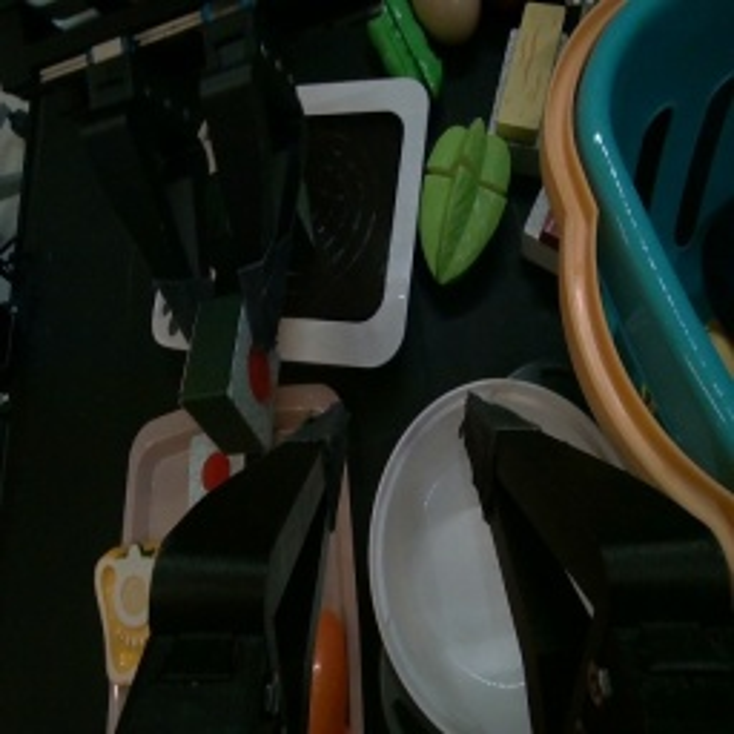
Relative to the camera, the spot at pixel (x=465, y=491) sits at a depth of 293 millimeters.
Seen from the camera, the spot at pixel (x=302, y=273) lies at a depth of 332 millimeters.
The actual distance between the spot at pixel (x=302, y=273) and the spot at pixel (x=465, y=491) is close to 163 millimeters.
